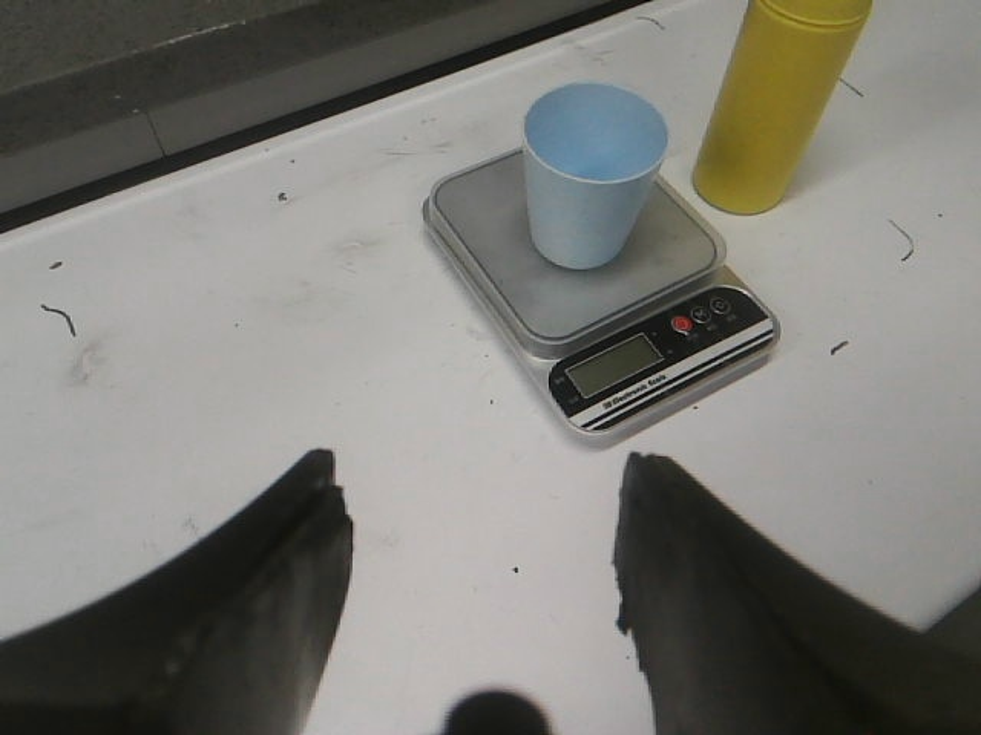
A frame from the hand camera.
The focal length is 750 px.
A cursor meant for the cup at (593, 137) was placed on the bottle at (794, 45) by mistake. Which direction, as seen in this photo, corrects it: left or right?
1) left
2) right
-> 1
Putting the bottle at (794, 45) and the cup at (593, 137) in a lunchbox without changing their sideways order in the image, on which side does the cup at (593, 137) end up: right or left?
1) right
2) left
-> 2
